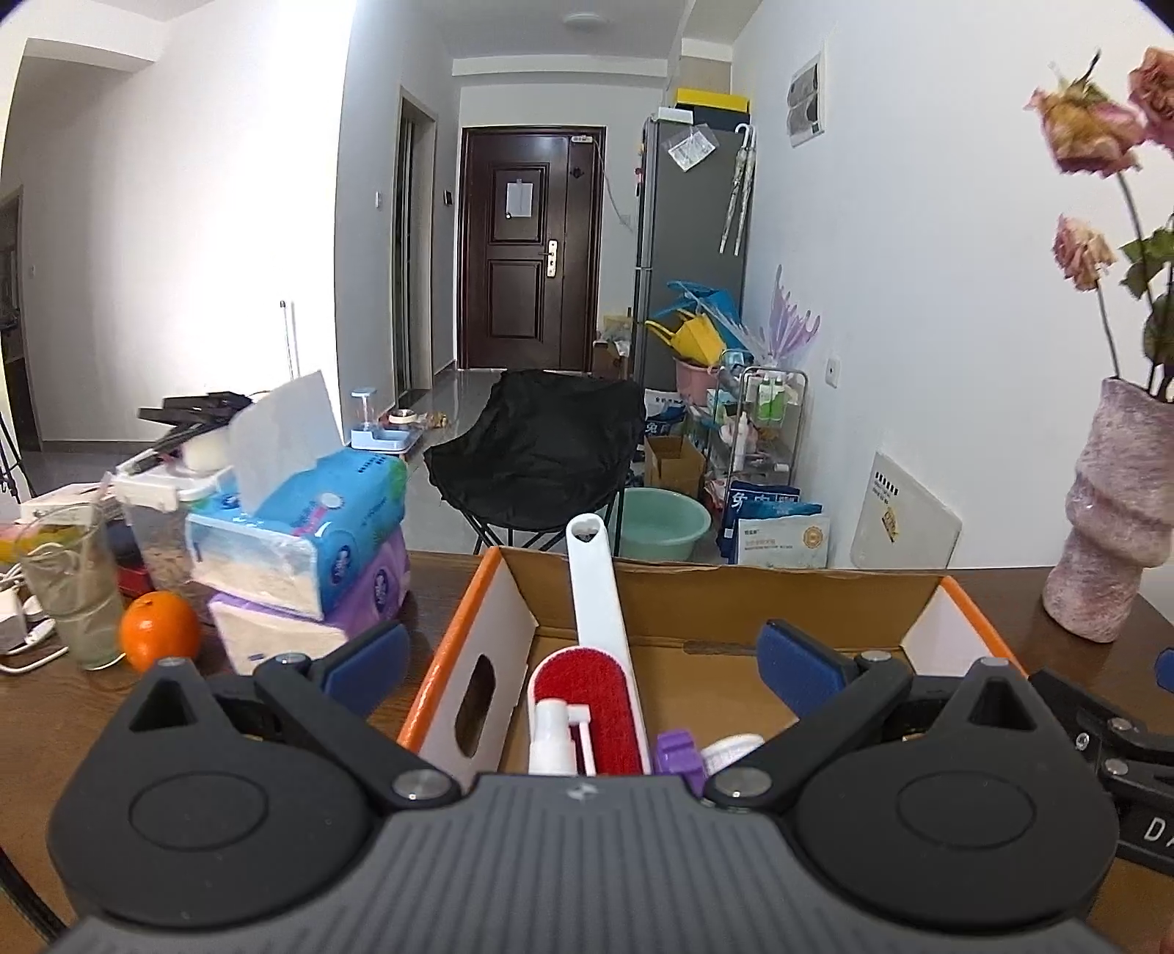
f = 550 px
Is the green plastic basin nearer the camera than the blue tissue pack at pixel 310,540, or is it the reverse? the blue tissue pack
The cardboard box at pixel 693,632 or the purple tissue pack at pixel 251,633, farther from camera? the cardboard box
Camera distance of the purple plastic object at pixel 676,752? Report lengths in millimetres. approximately 225 millimeters
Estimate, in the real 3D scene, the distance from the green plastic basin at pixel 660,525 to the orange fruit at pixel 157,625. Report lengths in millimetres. approximately 1696 millimeters
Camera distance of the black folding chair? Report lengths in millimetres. approximately 1609 millimeters
